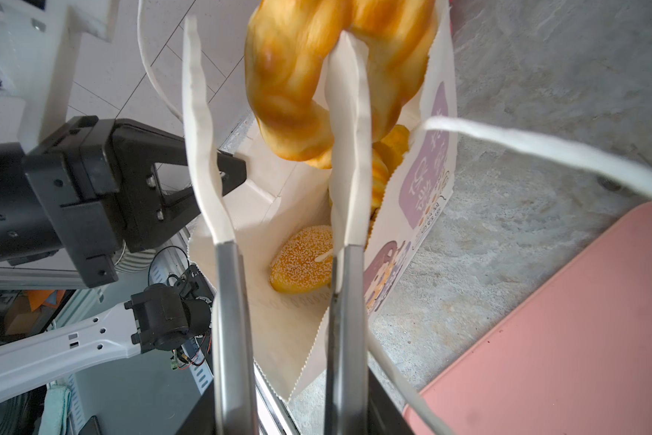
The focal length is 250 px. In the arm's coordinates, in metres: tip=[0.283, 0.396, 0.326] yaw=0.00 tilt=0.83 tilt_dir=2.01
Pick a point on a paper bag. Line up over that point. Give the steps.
Paper bag: at (280, 203)
Going straight down, the gripper lands at: (289, 374)
Gap right in the picture ≈ -0.056 m
Gap up in the picture ≈ 0.106 m
Picture right, in the arm's axes = (cos(yaw), sin(yaw)) = (cos(0.00), sin(0.00)) = (1.000, 0.000)
Picture up, in the arm's axes = (-sin(yaw), cos(yaw)) = (0.000, 1.000)
Move = gap right × picture right + gap up × picture up = -0.056 × (1.000, 0.000) + 0.106 × (0.000, 1.000) = (-0.056, 0.106) m
Target = tip + move = (0.283, 0.396) + (-0.056, 0.106) = (0.227, 0.502) m
Distance to move = √((-0.056)² + 0.106²) = 0.120 m
Lined up before moving (within 0.02 m)? 0.120 ≥ 0.02, so no
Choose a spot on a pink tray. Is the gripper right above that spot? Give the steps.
Pink tray: at (562, 372)
Going straight down, the gripper lands at: (289, 374)
Gap right in the picture ≈ 0.187 m
Gap up in the picture ≈ -0.043 m
Picture right, in the arm's axes = (cos(yaw), sin(yaw)) = (cos(0.00), sin(0.00)) = (1.000, 0.000)
Picture up, in the arm's axes = (-sin(yaw), cos(yaw)) = (0.000, 1.000)
Move = gap right × picture right + gap up × picture up = 0.187 × (1.000, 0.000) + (-0.043) × (0.000, 1.000) = (0.187, -0.043) m
Target = tip + move = (0.283, 0.396) + (0.187, -0.043) = (0.470, 0.353) m
Distance to move = √(0.187² + (-0.043)²) = 0.192 m
Lined up (within 0.02 m)? 0.192 ≥ 0.02, so no
